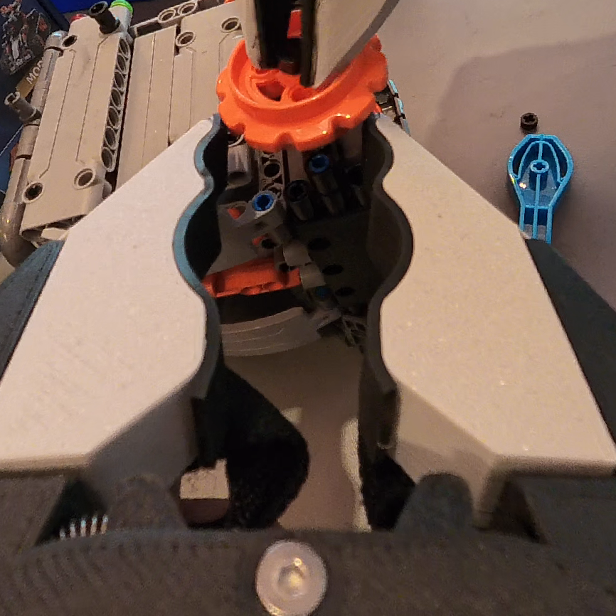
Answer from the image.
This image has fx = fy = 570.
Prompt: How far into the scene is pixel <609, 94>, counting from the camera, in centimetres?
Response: Depth: 25.1 cm.

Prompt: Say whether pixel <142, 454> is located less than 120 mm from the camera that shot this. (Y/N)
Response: Y

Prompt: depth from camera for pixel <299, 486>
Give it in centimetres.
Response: Its depth is about 22.6 cm.

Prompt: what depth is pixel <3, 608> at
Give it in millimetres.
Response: Estimated at 54 mm.

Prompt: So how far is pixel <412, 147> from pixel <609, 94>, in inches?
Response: roughly 7.6 in

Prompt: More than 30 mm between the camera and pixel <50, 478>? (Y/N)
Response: Y

